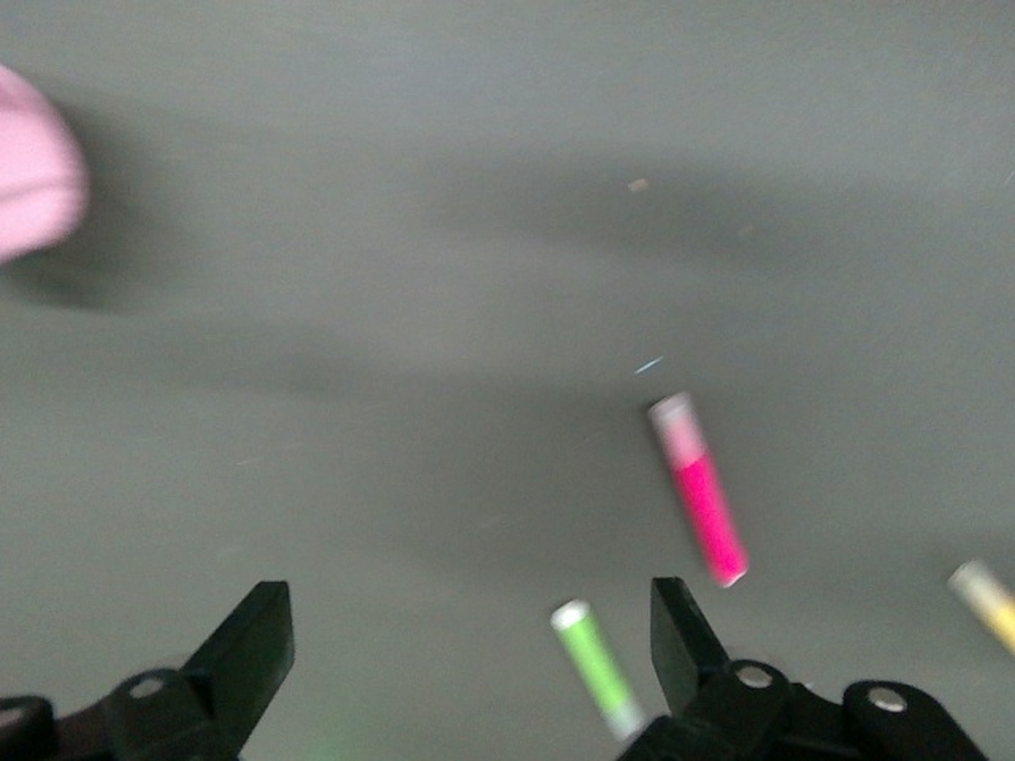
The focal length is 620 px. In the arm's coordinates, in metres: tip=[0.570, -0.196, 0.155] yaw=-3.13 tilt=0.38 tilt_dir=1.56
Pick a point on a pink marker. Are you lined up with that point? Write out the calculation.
Pink marker: pixel (674, 420)
Going straight down, the gripper lands at: (492, 363)
Gap right in the picture ≈ 0.096 m
Gap up in the picture ≈ -0.035 m
Picture right, in the arm's axes = (cos(yaw), sin(yaw)) = (cos(-3.13), sin(-3.13)) = (-1.000, -0.012)
Picture up, in the arm's axes = (-sin(yaw), cos(yaw)) = (0.012, -1.000)
Move = gap right · picture right + gap up · picture up = 0.096 · (-1.000, -0.012) + (-0.035) · (0.012, -1.000) = (-0.096, 0.034) m
Goal = tip + move = (0.570, -0.196) + (-0.096, 0.034) = (0.474, -0.162) m
Length of the move = √((-0.096)² + 0.034²) = 0.102 m
Lined up (within 0.02 m)? 0.102 ≥ 0.02, so no
